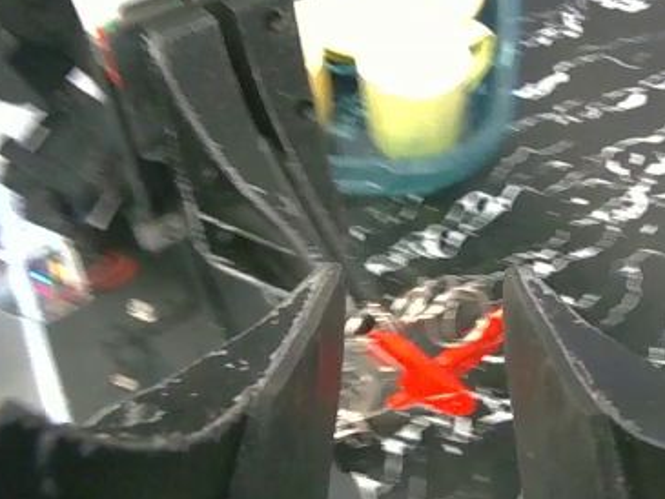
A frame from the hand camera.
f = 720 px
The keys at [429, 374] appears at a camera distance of 0.246 m.
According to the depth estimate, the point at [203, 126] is 0.234 m from the camera.
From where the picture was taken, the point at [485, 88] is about 0.598 m away.
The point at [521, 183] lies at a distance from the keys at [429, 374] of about 0.376 m.
